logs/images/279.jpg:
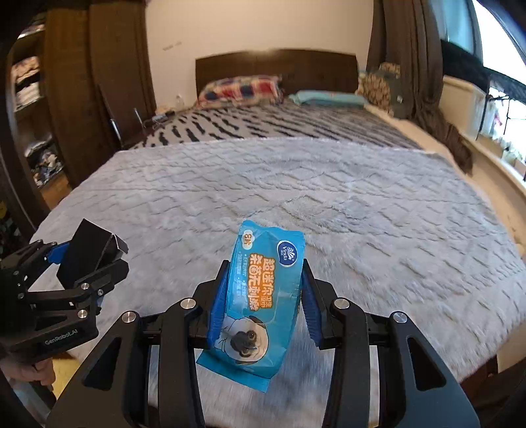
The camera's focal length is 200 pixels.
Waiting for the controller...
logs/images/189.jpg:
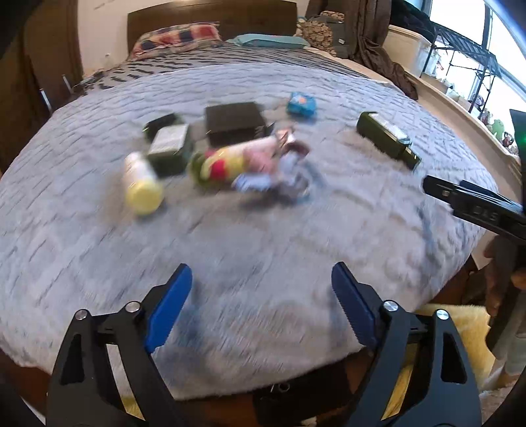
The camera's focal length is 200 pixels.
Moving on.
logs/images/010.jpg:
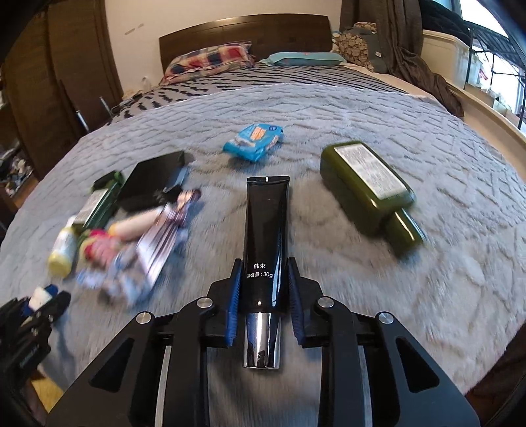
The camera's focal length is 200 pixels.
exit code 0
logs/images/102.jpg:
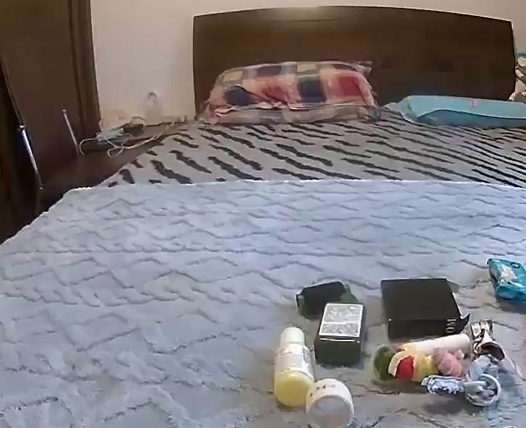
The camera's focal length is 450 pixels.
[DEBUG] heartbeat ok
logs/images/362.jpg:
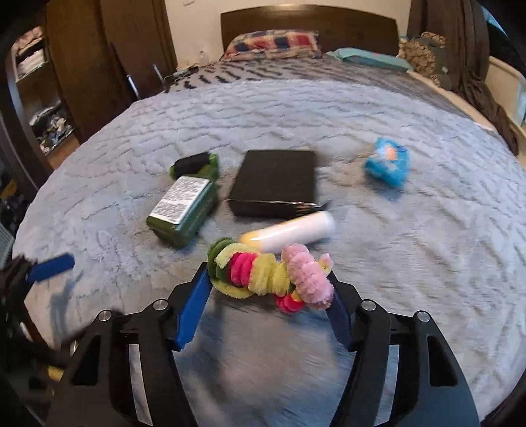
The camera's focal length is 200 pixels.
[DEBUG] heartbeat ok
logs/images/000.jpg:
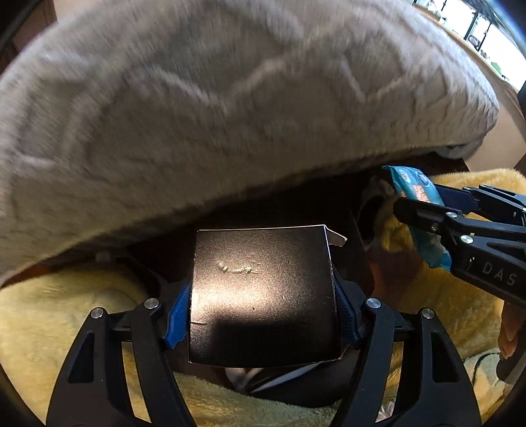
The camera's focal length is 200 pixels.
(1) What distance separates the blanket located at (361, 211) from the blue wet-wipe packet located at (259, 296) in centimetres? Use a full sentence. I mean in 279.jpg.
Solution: In the real scene, the blanket located at (361, 211) and the blue wet-wipe packet located at (259, 296) are separated by 30.9 centimetres, point to point.
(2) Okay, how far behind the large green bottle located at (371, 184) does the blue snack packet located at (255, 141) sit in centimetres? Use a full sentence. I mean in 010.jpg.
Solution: Subtracting the depth of the large green bottle located at (371, 184) from that of the blue snack packet located at (255, 141) gives 9.2 centimetres.
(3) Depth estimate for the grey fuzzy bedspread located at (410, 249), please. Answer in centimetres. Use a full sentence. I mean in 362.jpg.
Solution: In camera coordinates, the grey fuzzy bedspread located at (410, 249) has a depth of 12.5 centimetres.
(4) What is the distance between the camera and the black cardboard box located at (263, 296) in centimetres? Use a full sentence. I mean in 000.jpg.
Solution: The photo places the black cardboard box located at (263, 296) at a depth of 8.6 centimetres.
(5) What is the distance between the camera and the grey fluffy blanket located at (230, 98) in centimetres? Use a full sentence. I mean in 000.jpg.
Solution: The camera sees the grey fluffy blanket located at (230, 98) at a depth of 8.9 centimetres.
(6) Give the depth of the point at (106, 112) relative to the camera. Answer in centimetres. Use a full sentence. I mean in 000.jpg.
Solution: Relative to the camera, the point at (106, 112) sits at a depth of 6.3 centimetres.
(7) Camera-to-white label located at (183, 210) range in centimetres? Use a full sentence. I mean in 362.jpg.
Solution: The white label located at (183, 210) sits 15.0 centimetres from the camera.
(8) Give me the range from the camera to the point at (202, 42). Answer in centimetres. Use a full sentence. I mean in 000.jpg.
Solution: The point at (202, 42) is at a depth of 6.1 centimetres.
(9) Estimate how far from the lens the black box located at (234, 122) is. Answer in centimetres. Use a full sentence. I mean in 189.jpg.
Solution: The camera sees the black box located at (234, 122) at a depth of 21.8 centimetres.
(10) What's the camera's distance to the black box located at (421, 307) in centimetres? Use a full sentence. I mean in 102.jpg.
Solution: The black box located at (421, 307) is at a depth of 39.3 centimetres.
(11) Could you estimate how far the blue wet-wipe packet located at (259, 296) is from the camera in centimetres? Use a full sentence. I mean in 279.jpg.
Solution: The camera's distance to the blue wet-wipe packet located at (259, 296) comes out to 9.9 centimetres.
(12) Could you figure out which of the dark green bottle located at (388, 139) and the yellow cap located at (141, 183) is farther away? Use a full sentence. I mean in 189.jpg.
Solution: Of the pair the dark green bottle located at (388, 139) and the yellow cap located at (141, 183), the one farther out is the dark green bottle.
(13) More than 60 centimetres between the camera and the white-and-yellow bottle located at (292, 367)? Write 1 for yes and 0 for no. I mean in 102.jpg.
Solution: 0
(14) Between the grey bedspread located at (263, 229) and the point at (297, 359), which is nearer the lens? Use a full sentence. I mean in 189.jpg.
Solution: Out of the point at (297, 359) and the grey bedspread located at (263, 229), closest to the camera is the point at (297, 359).
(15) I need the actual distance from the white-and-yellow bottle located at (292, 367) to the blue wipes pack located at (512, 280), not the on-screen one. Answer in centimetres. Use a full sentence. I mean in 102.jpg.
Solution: The 3D distance between the white-and-yellow bottle located at (292, 367) and the blue wipes pack located at (512, 280) comes to 28.0 centimetres.
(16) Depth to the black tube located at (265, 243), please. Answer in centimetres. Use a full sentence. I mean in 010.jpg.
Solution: The black tube located at (265, 243) lies at roughly 11.8 centimetres from the camera.
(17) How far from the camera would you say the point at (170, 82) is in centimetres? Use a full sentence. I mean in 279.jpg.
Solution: The estimated depth of the point at (170, 82) from the camera is 157.2 centimetres.
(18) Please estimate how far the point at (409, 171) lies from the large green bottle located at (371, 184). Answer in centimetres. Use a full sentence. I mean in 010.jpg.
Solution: The distance separating the point at (409, 171) and the large green bottle located at (371, 184) is roughly 11.3 centimetres.
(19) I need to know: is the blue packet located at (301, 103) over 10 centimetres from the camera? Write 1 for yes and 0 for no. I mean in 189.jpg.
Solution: 1
